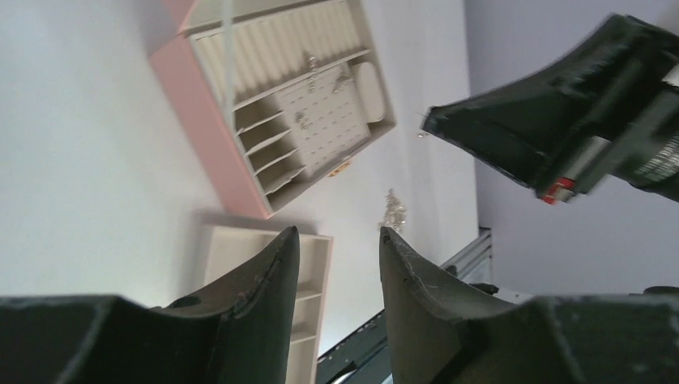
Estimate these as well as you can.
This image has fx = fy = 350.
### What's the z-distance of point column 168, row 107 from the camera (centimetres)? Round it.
About 34 centimetres.

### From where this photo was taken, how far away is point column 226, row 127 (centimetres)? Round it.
About 30 centimetres.

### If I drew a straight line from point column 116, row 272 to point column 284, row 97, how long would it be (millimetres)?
About 223 millimetres.

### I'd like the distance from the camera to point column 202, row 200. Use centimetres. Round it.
About 36 centimetres.

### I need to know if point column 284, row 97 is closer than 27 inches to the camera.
Yes.

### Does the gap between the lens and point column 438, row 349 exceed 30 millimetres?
Yes.

